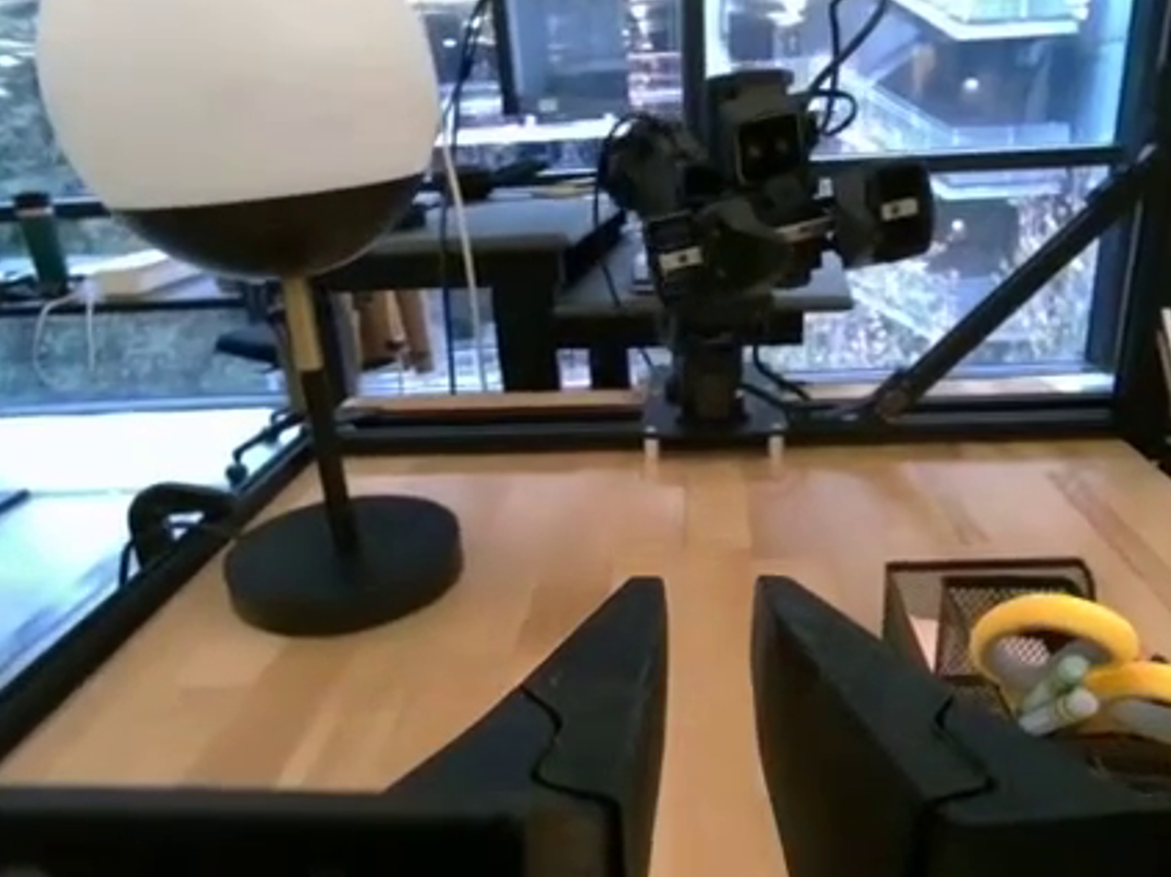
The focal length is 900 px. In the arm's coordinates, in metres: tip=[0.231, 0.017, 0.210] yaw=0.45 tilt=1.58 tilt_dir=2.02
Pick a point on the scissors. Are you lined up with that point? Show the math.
Scissors: pixel (1158, 701)
Going straight down, the gripper lands: below the picture
Gap right in the picture ≈ 0.136 m
Gap up in the picture ≈ 0.118 m
Picture right, in the arm's axes = (cos(yaw), sin(yaw)) = (cos(0.45), sin(0.45)) = (0.900, 0.435)
Picture up, in the arm's axes = (-sin(yaw), cos(yaw)) = (-0.435, 0.900)
Move = gap right × picture right + gap up × picture up = 0.136 × (0.900, 0.435) + 0.118 × (-0.435, 0.900) = (0.071, 0.165) m
Target = tip + move = (0.231, 0.017) + (0.071, 0.165) = (0.302, 0.182) m
Distance to move = √(0.071² + 0.165²) = 0.180 m
Lined up (within 0.02 m)? 0.180 ≥ 0.02, so no
